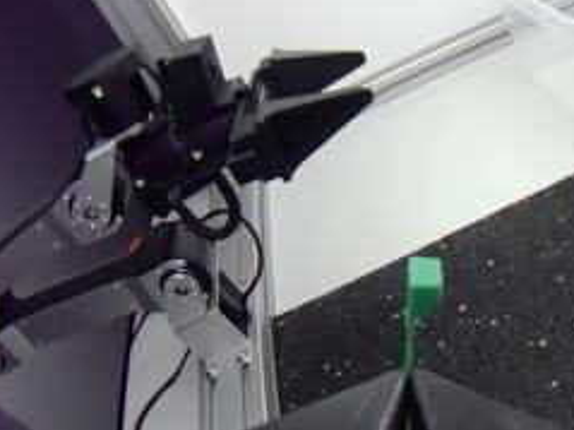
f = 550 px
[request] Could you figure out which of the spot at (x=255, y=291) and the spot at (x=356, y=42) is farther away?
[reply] spot at (x=356, y=42)
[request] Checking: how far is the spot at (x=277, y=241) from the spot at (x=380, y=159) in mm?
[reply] 173
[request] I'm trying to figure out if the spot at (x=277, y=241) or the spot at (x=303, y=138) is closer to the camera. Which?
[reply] spot at (x=303, y=138)
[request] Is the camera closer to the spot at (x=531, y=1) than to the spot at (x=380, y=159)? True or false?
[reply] True.
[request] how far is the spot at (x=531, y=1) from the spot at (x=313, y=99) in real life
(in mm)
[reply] 265
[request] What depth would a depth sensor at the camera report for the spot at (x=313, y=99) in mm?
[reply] 362
